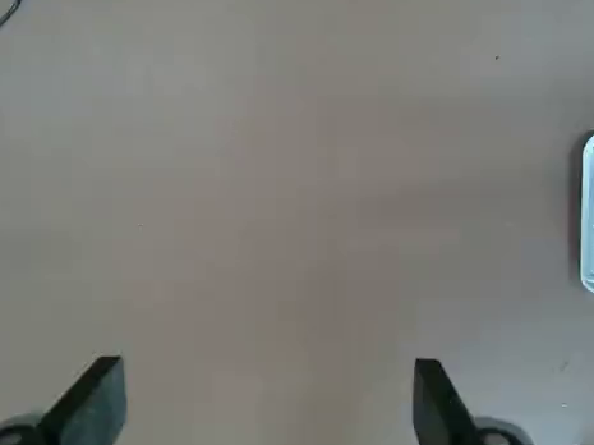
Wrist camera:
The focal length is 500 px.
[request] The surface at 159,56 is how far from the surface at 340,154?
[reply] approx 9.1 inches
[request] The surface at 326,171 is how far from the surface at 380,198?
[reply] approx 2.8 inches
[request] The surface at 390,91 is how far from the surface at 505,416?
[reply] approx 17.6 inches
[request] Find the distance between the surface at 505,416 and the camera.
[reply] Approximately 25.7 inches.
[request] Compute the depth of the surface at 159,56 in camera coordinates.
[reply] It's about 21.4 inches away.
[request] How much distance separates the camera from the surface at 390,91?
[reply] Approximately 21.7 inches.
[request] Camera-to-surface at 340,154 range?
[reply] Roughly 22.4 inches from the viewpoint.
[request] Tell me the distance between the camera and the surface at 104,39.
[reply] The surface at 104,39 sits about 21.2 inches away.
